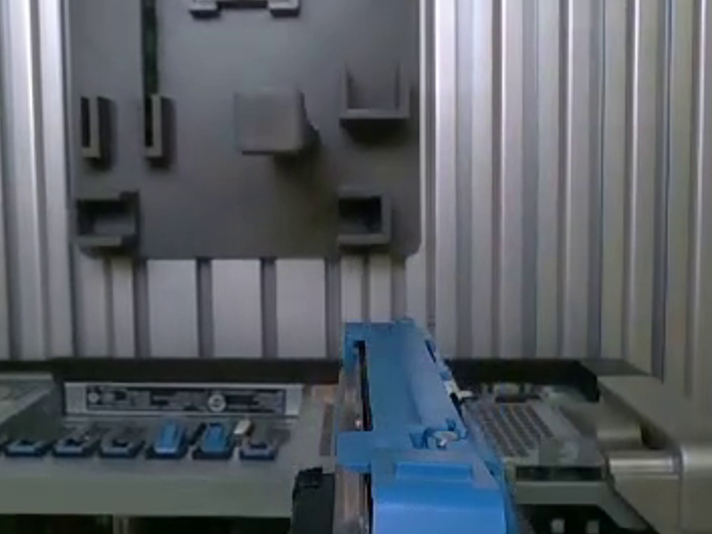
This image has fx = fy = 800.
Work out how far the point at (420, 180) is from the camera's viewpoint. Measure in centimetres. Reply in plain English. I'd estimate 47.7 centimeters.
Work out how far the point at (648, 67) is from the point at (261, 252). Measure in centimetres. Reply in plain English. 25.6 centimeters or so.
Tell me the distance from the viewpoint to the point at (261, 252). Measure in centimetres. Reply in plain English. Roughly 47.5 centimeters.
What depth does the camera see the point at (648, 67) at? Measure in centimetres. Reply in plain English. The camera is 47.8 centimeters from the point at (648, 67).
